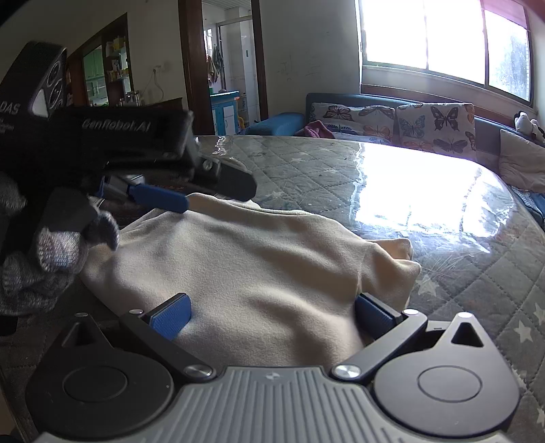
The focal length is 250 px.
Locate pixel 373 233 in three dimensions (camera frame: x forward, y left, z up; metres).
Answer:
(0.235, -0.099, 0.002)

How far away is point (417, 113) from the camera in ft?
4.431

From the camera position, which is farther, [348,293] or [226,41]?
[226,41]

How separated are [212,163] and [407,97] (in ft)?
7.527

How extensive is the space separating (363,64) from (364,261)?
259.2cm

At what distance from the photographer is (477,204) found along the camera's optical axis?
0.905 feet

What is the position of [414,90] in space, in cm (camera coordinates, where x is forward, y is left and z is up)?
(184.0, -134.8, 138.6)

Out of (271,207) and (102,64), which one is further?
(102,64)

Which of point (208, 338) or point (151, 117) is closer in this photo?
point (151, 117)

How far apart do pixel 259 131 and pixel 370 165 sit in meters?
1.006

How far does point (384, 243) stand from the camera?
0.625ft

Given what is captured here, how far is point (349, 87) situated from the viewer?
1624 millimetres

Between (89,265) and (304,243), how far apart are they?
0.186m

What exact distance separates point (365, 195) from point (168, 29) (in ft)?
8.677

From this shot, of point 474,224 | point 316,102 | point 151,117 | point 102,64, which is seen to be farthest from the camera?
point 102,64

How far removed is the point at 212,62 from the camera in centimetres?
296.1

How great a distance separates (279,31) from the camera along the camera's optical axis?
151.2cm

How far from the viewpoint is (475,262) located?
18.7 cm

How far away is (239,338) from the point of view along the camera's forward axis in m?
0.128

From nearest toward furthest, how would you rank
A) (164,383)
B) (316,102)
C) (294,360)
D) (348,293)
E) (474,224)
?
(164,383), (294,360), (348,293), (474,224), (316,102)

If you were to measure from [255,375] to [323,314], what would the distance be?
0.087 meters

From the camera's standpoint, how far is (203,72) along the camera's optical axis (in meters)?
2.055

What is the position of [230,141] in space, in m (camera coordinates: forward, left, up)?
(0.580, 0.103, 0.228)
